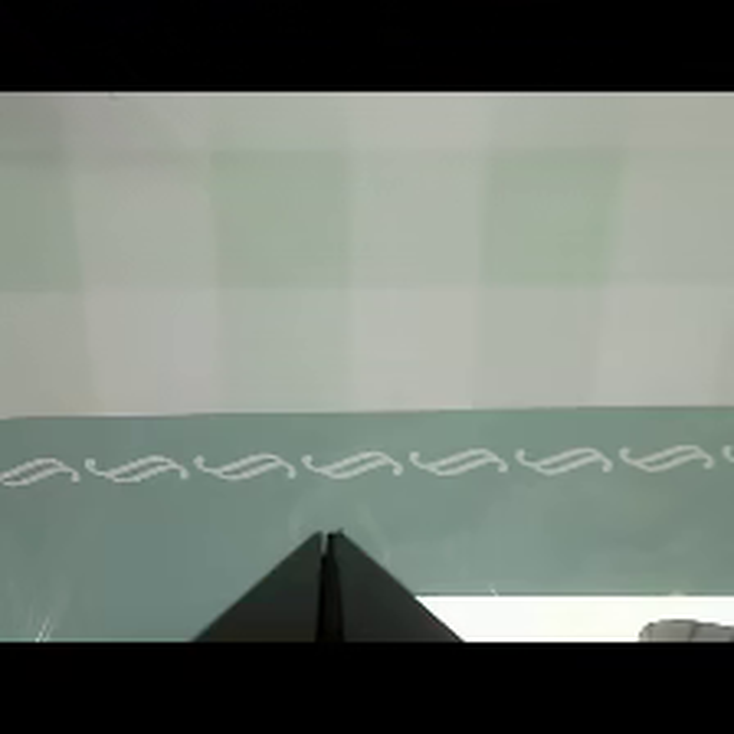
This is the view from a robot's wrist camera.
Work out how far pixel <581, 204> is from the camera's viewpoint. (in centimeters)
23.4 centimetres, roughly.
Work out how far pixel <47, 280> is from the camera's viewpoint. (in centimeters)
23.6 centimetres, roughly.
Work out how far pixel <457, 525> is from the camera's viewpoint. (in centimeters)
27.8 centimetres, roughly.
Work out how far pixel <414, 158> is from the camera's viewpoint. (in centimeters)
22.6 centimetres, roughly.
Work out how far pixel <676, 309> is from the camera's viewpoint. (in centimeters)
24.8 centimetres, roughly.
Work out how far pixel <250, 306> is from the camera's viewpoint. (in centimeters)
24.2 centimetres, roughly.
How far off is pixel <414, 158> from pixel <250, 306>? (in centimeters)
I'd say 6.8 centimetres.
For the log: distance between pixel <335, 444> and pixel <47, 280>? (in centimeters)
My estimate is 10.9 centimetres.
